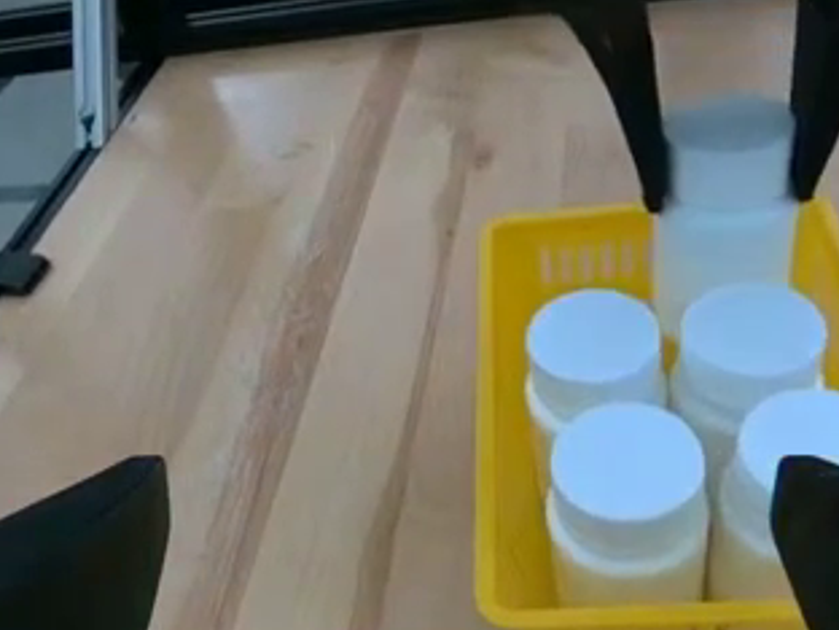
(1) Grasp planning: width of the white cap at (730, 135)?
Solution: Probably around 30 millimeters.
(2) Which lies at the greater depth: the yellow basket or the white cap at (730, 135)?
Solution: That's the yellow basket.
